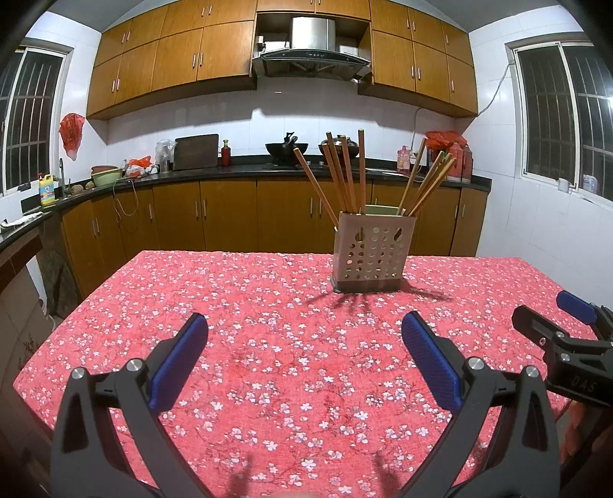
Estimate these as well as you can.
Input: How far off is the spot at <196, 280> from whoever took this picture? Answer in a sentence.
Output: The camera is separated from the spot at <196, 280> by 41.8 cm.
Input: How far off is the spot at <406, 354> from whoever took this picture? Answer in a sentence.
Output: The camera is separated from the spot at <406, 354> by 26.5 cm.
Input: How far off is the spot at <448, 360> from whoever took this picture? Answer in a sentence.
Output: The camera is separated from the spot at <448, 360> by 6.8 cm.
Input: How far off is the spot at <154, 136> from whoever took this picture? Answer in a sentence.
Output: The camera is separated from the spot at <154, 136> by 167.7 cm.
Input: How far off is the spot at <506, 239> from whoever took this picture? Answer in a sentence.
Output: The camera is separated from the spot at <506, 239> by 140.6 cm.
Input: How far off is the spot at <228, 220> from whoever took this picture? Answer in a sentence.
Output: The camera is separated from the spot at <228, 220> by 148.3 cm.
